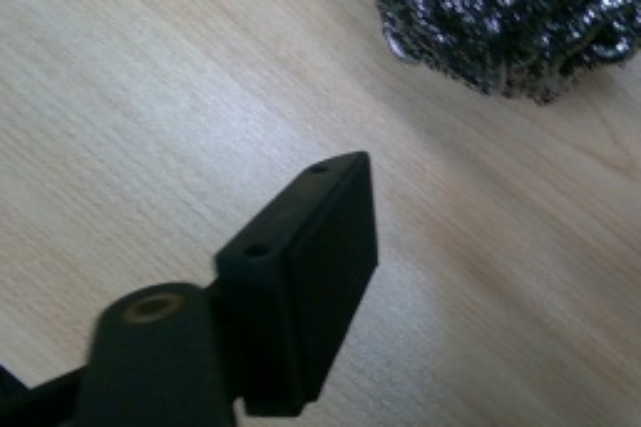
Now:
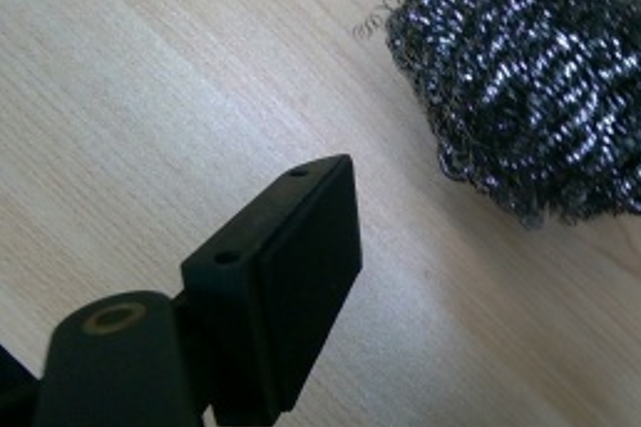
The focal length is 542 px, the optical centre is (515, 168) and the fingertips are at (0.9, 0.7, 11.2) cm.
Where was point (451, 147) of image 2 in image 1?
[391, 7]
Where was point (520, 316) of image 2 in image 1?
[507, 235]
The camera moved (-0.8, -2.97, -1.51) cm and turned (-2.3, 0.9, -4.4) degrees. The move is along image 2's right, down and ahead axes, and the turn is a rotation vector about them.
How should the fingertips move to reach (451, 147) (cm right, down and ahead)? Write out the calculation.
Same point in image 1: (391, 7)
Lens distortion: small
With the camera's turn undone = (391, 7) rotated by (2.3, -0.9, 4.4) degrees = (394, -27)
Shift in y = -27 − 147 = -174 px
Pixels from centre = -27 − 168 = -195 px
Depth = (focal length × move down − pixels from centre × move ahead) ÷ shift = (542 × (-2.97) − (-195) × (-1.51)) ÷ (-174) = (-1609.74 − 294.45) ÷ (-174) = -1904.19 ÷ (-174) = 10.9 cm
Right of the camera = (x − centre x) × depth ÷ focal length = (451 − 515) × 10.9 ÷ 542 = -1.3 cm
Down from the camera = (y − centre y) × depth ÷ focal length = (147 − 168) × 10.9 ÷ 542 = -0.4 cm
From the fingertips = (right, down, depth) − fingertips = (-1.3, -0.4, 10.9) − (0.9, 0.7, 11.2) = (-2.2, -1.1, -0.3) cm
Would closing now pinch that exact spot? maybe
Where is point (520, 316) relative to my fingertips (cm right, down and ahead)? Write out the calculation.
Same point in image 1: (507, 235)
Lens distortion: small
With the camera's turn undone = (507, 235) rotated by (2.3, -0.9, 4.4) degrees = (494, 212)
Shift in y = 212 − 316 = -104 px
Pixels from centre = 212 − 168 = 44 px
Depth = (focal length × move down − pixels from centre × move ahead) ÷ shift = (542 × (-2.97) − 44 × (-1.51)) ÷ (-104) = (-1609.74 − (-66.44)) ÷ (-104) = -1543.3 ÷ (-104) = 14.8 cm
Right of the camera = (x − centre x) × depth ÷ focal length = (520 − 515) × 14.8 ÷ 542 = 0.1 cm
Down from the camera = (y − centre y) × depth ÷ focal length = (316 − 168) × 14.8 ÷ 542 = 4.0 cm
From the fingertips = (right, down, depth) − fingertips = (0.1, 4.0, 14.8) − (0.9, 0.7, 11.2) = (-0.8, 3.3, 3.6) cm
Would closing now pinch that exact spot? no
